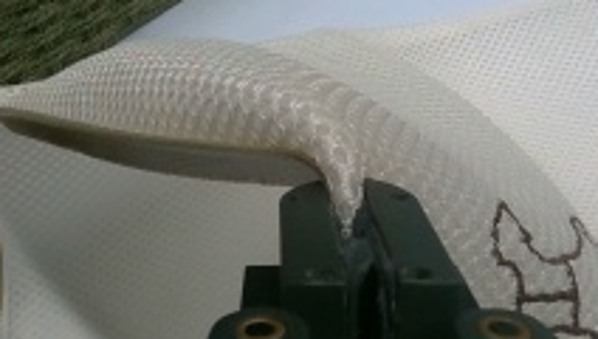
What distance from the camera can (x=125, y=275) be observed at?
24.6cm

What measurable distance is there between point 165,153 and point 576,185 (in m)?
0.20

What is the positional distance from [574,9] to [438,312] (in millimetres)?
300

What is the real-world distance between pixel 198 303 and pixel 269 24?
0.18 meters

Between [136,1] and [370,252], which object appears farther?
[136,1]

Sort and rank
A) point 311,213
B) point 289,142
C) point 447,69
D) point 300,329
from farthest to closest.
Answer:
point 447,69
point 289,142
point 311,213
point 300,329

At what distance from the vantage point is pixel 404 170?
0.15 metres

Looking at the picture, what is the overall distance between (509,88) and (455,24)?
4.9cm

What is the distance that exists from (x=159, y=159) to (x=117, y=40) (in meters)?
0.22

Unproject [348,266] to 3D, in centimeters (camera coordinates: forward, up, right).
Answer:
(8.6, -1.4, 0.7)

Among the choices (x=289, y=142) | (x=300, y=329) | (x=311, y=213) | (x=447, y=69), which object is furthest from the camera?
(x=447, y=69)

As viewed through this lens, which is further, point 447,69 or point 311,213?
point 447,69

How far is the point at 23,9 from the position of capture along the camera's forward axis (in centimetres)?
30.6

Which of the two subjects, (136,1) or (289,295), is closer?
(289,295)

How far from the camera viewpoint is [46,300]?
239mm

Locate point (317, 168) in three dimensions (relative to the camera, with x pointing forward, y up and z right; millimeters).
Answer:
(124, 0, 4)

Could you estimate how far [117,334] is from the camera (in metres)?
0.24

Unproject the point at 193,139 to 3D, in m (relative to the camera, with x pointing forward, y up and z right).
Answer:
(0.143, 0.007, -0.025)

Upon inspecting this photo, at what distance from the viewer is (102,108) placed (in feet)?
0.52

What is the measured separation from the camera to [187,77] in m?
0.14

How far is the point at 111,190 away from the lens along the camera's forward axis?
0.25 metres

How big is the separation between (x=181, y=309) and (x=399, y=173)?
131mm

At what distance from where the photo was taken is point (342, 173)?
0.378 ft
